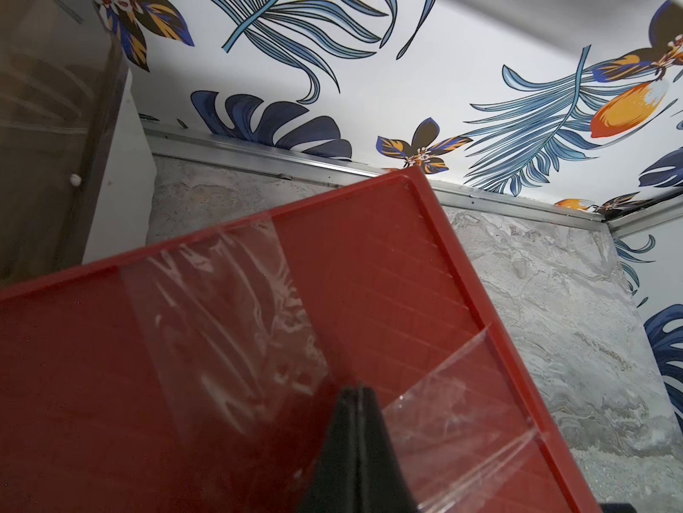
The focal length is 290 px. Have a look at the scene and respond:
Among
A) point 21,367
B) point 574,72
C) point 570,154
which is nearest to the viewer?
point 21,367

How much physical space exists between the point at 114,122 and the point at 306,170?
0.670ft

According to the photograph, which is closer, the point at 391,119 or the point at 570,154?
the point at 391,119

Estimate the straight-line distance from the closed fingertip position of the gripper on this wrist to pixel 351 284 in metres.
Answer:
0.040

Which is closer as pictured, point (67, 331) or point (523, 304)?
point (67, 331)

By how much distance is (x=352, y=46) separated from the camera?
25.7 centimetres

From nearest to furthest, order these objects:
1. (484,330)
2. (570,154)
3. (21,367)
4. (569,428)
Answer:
1. (21,367)
2. (484,330)
3. (569,428)
4. (570,154)

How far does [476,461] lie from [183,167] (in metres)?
0.360

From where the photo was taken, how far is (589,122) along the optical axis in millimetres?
338

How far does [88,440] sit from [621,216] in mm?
811

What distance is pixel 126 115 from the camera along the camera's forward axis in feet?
0.706

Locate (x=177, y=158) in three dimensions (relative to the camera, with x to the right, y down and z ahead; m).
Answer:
(-0.184, -0.105, 0.333)

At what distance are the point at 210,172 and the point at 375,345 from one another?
1.001 ft

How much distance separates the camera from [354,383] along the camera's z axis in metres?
0.103

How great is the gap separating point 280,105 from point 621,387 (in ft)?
2.007

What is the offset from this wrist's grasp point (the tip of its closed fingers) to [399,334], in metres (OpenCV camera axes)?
(0.016, -0.018, 0.013)

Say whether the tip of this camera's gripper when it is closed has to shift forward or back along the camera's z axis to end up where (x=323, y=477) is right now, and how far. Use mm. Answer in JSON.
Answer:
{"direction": "back", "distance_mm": 35}

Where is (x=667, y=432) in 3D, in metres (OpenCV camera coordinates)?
(0.501, 0.252, 0.419)

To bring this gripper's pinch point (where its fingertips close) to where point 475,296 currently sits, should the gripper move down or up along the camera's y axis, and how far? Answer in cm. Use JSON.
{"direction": "up", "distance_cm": 3.1}

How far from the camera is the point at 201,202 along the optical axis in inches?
12.68

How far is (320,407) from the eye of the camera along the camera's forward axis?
0.326 ft

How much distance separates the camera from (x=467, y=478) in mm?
97

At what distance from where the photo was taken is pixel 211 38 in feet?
0.845

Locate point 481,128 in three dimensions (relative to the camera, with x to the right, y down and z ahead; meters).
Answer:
(0.180, -0.153, 0.347)

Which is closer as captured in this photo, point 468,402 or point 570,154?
point 468,402

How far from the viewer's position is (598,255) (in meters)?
0.491

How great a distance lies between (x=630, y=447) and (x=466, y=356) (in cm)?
50.4
